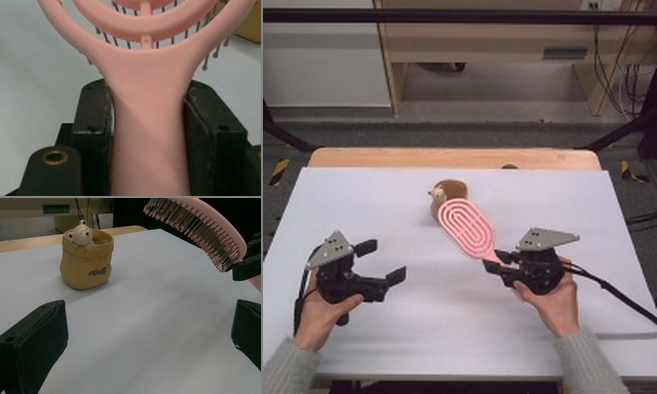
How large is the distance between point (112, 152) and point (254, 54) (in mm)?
210

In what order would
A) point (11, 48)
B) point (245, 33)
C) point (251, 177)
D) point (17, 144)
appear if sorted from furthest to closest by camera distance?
point (11, 48) > point (245, 33) > point (17, 144) > point (251, 177)

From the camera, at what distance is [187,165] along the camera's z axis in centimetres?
8.6

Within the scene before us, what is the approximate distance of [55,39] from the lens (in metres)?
0.30

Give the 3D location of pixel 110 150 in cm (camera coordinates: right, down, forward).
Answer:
(-0.5, 1.3, 8.2)

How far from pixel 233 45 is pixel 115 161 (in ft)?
0.70

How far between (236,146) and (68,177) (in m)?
0.04

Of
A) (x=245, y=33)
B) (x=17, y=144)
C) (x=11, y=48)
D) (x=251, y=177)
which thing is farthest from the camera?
(x=11, y=48)

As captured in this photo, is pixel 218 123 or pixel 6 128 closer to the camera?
pixel 218 123

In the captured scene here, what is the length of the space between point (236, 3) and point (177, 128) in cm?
3.7

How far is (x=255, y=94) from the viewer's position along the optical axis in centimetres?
23.5

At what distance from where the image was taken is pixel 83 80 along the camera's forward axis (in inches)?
10.17

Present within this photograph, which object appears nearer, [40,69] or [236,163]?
[236,163]

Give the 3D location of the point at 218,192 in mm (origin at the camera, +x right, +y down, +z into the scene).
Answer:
(20, 22, 76)

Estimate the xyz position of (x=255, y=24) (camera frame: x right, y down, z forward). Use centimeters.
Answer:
(9.6, -5.7, 25.1)

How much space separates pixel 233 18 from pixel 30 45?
0.24m

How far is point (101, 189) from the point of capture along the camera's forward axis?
0.07 m

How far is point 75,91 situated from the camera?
25.2 centimetres

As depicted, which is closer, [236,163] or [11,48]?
[236,163]

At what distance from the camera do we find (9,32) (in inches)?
12.16

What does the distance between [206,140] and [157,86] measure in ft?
0.07

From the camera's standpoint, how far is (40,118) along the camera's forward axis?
23.8cm

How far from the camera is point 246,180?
7.0 centimetres
